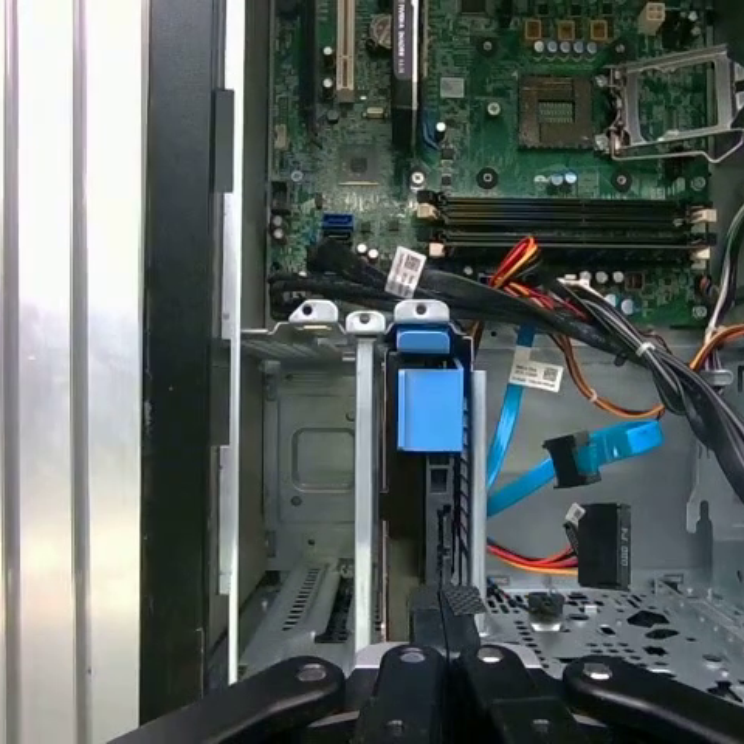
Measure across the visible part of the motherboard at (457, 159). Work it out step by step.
True size: about 24.4 cm
Edges: (269, 157), (708, 163)
Size in pixels = sqrt((708 - 269)^2 + (163 - 157)^2) = 439 px
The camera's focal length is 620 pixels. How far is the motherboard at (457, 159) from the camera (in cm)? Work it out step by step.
Depth = focal length * true size / size in pixels = 620 * 24.4 / 439 = 34.5 cm
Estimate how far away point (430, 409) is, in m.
0.197
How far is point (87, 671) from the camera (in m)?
0.352
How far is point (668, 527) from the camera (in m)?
0.354
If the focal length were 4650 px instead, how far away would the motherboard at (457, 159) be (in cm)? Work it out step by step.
Depth = focal length * true size / size in pixels = 4650 * 24.4 / 439 = 258.5 cm
